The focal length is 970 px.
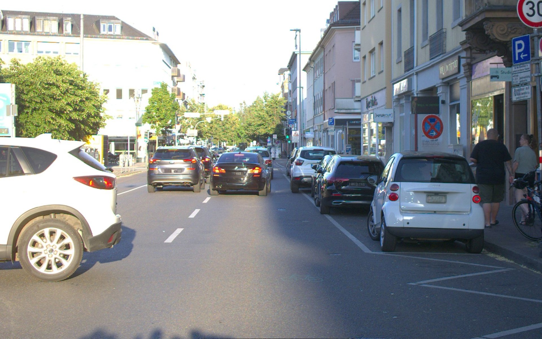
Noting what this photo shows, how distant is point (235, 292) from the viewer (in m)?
10.8

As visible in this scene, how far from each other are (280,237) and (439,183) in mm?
3885

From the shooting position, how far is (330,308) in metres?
9.72

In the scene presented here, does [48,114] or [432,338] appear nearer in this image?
[432,338]

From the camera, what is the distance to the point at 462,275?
12622 mm

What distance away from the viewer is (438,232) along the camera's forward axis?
14.7 meters

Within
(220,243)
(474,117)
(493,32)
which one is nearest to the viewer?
(220,243)

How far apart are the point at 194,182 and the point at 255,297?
76.9 ft

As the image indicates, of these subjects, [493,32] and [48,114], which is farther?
[48,114]

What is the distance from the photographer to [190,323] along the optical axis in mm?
8764

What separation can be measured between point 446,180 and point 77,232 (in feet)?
20.4

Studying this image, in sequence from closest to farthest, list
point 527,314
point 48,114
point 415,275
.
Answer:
point 527,314 < point 415,275 < point 48,114

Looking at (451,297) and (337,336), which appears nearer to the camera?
(337,336)

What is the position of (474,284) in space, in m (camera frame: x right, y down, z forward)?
(2.48, 1.41, 11.66)

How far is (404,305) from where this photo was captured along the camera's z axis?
10.0 metres

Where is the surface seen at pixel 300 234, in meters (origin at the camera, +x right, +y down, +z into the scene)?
(0.60, 1.31, 18.57)

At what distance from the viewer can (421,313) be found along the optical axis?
31.4 feet

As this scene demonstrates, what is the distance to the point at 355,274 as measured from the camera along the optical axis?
1256 cm

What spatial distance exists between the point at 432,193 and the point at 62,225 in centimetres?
608

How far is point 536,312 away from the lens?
9.70 meters

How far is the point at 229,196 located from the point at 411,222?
1735 centimetres

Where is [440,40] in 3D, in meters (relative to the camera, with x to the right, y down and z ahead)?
(5.99, -4.36, 33.77)

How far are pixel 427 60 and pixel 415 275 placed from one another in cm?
2602
